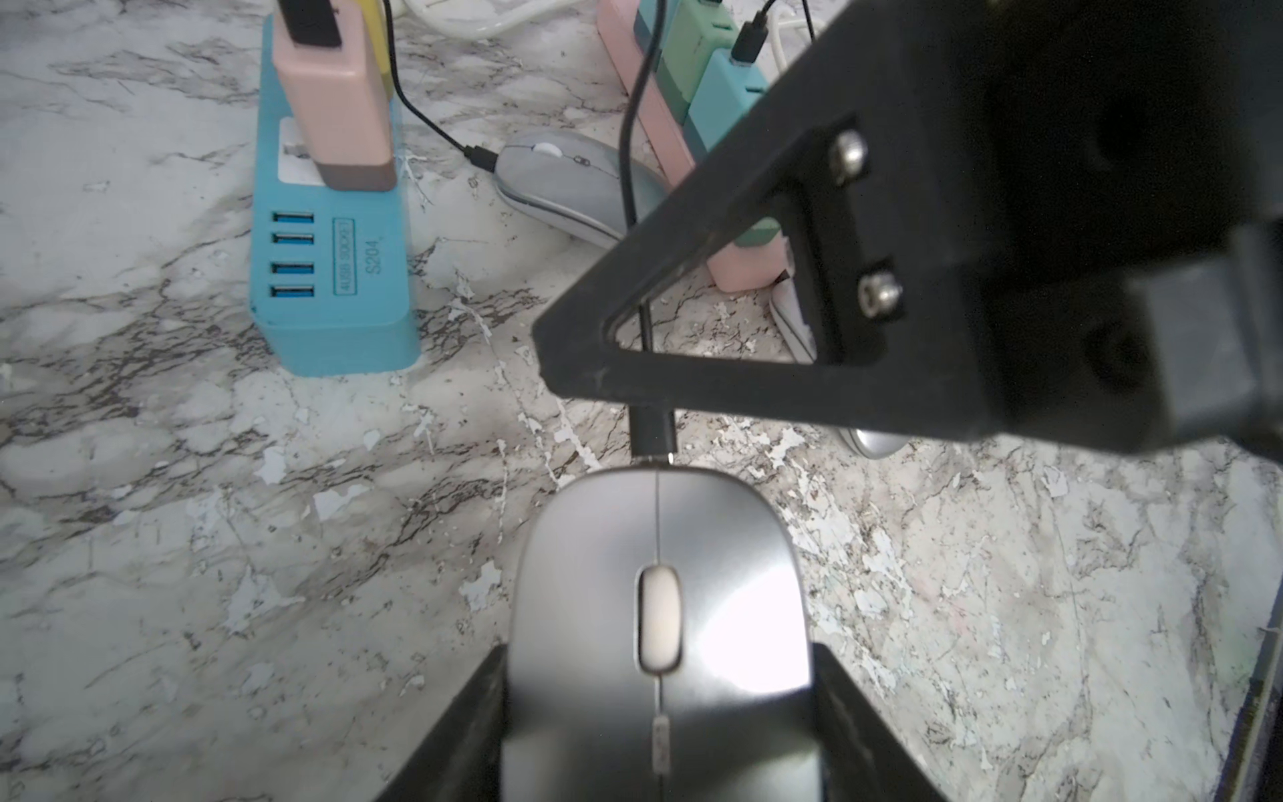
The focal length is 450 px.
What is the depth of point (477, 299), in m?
0.211
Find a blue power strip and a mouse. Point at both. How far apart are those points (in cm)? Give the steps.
Blue power strip: at (331, 307), depth ≈ 15.9 cm
Mouse: at (661, 675), depth ≈ 7.5 cm
Offset across the image ≈ 13.7 cm
Depth offset = 15.9 - 7.5 = 8.4 cm
Total distance = √(offset across the image² + depth offset²) = √(13.7² + 8.4²) = 16.1 cm
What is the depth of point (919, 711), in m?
0.205
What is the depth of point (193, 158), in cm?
19.6
